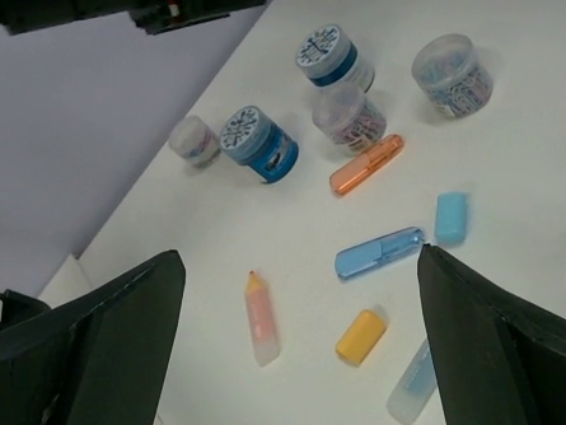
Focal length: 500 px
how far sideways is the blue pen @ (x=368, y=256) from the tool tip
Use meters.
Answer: right by 0.050
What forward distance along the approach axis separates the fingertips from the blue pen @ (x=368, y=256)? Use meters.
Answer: 0.157
